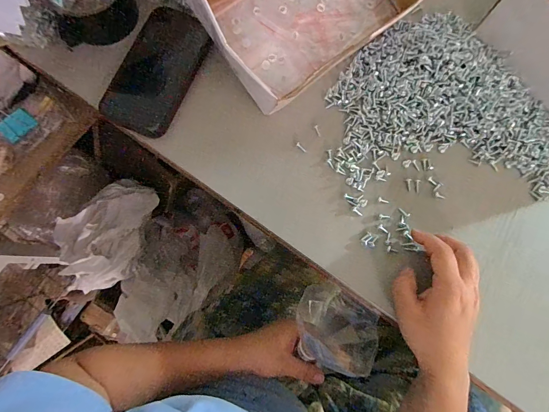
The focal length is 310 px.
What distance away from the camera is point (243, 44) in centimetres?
36.0

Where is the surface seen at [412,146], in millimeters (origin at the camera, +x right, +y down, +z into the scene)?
(167, -72, 372)

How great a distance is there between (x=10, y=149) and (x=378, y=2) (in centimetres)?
52.0

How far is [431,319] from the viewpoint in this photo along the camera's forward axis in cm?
29.3

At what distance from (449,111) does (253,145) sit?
23.7 centimetres

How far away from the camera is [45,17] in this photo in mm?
384

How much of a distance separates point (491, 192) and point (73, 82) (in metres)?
0.54

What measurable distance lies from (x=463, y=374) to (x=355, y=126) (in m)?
0.28

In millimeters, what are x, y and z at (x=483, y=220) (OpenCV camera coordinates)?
(247, 17, 363)

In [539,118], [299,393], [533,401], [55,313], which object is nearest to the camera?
[533,401]

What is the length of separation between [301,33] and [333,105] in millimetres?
93

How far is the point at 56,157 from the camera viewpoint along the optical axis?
45.7 centimetres

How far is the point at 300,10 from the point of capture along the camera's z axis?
0.38 meters

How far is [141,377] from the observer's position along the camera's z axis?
36.0 centimetres

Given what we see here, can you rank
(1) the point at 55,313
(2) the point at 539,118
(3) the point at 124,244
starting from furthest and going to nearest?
(1) the point at 55,313 > (3) the point at 124,244 > (2) the point at 539,118

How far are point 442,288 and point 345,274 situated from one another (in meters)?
0.10

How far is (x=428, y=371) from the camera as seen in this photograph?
29.2 cm

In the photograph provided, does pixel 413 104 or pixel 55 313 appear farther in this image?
pixel 55 313

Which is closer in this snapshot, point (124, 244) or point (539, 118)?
point (539, 118)

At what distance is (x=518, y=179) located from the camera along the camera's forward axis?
1.223 feet

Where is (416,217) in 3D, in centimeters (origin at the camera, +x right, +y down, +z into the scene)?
(16.7, 1.4, 36.1)

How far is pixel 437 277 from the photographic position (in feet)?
0.98
